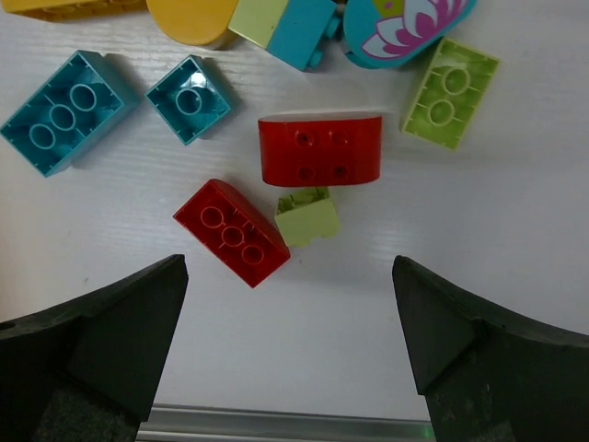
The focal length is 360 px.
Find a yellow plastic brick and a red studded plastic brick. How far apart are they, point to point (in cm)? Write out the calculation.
Yellow plastic brick: at (256, 17), depth ≈ 15.7 cm
Red studded plastic brick: at (217, 215), depth ≈ 20.7 cm
Difference in the image plane ≈ 9.1 cm
Depth difference = 20.7 - 15.7 = 5.0 cm
Distance = sqrt(difference in the image plane^2 + depth difference^2) = sqrt(9.1^2 + 5.0^2) = 10.4 cm
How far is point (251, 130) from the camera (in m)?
0.205
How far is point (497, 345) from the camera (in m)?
0.069
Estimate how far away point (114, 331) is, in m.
0.094
